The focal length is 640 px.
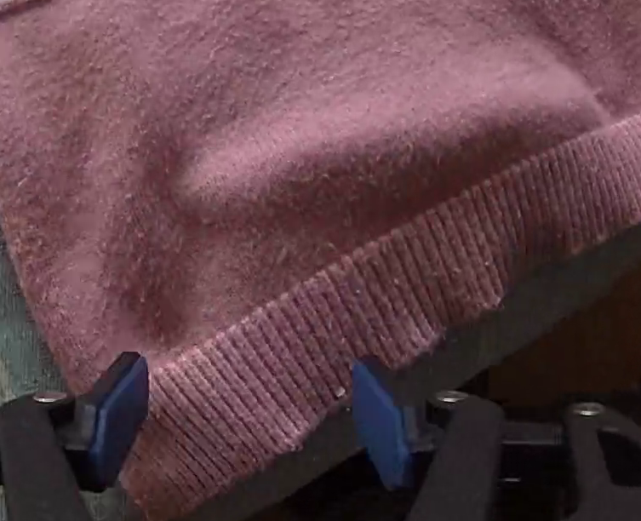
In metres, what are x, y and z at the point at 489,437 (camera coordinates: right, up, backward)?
(0.026, -0.027, -0.091)

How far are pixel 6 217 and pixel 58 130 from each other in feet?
0.100

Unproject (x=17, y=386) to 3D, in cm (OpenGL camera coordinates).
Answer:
(-8.5, -3.7, -16.2)

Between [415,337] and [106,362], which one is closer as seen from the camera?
[106,362]

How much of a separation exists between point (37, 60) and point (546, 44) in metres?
0.187

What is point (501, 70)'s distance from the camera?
0.212 m

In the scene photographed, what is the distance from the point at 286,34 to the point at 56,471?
0.525 ft

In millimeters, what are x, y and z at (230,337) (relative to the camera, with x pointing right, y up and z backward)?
(-25, -22, -177)

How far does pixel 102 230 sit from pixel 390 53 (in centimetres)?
10.9

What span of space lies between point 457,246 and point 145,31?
0.392 ft

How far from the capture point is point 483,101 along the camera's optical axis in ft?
0.673

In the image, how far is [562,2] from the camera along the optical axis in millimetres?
234

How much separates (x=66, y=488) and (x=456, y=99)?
17.2 cm

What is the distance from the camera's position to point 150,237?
6.93 inches

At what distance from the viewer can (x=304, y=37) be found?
0.198 metres

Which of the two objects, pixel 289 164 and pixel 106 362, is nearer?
pixel 106 362

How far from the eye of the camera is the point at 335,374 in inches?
7.25

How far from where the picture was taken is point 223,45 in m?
0.192

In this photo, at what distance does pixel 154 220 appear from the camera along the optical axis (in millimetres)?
177

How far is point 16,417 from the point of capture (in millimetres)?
89

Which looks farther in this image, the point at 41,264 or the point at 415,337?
the point at 415,337
